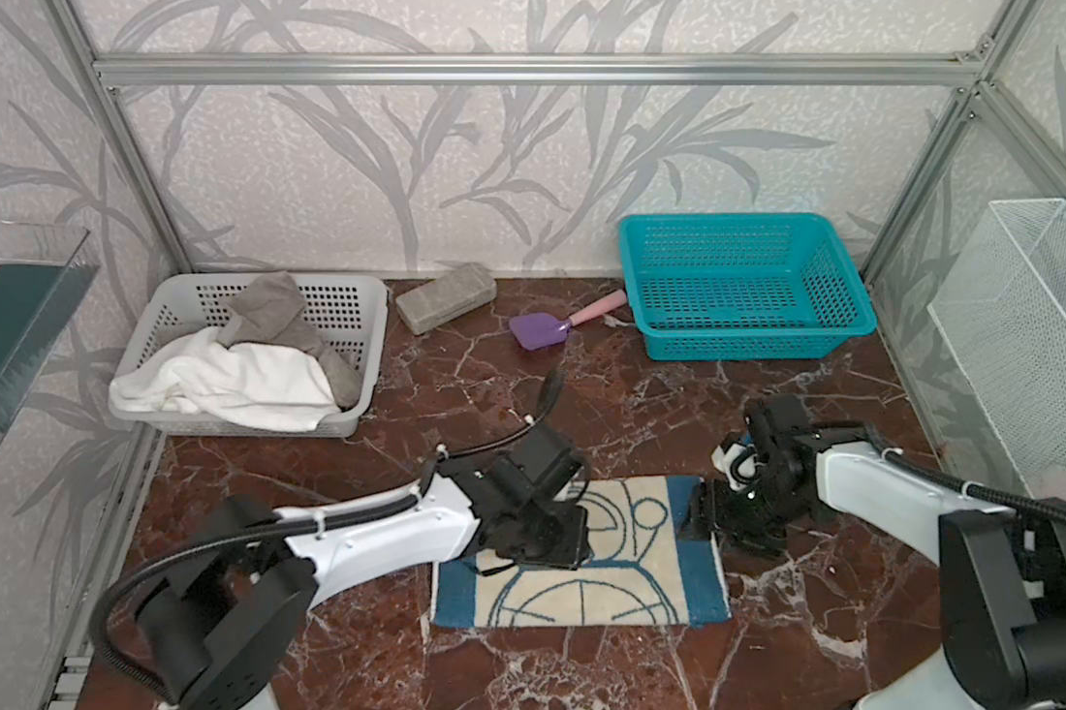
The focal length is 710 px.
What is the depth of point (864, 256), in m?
1.258
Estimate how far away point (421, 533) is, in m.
0.570
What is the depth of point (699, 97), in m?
1.040
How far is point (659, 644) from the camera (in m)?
0.857
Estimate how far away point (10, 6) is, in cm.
83.6
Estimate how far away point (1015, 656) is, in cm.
45.4
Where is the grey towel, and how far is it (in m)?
(268, 307), 1.066 m
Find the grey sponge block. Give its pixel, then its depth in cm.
(467, 287), 119.1 cm
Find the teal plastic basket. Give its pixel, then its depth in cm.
(701, 285), 123.4 cm
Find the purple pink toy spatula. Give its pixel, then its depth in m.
(533, 330), 1.180 m
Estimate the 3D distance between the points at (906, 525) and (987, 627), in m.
0.115
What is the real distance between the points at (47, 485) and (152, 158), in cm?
49.9
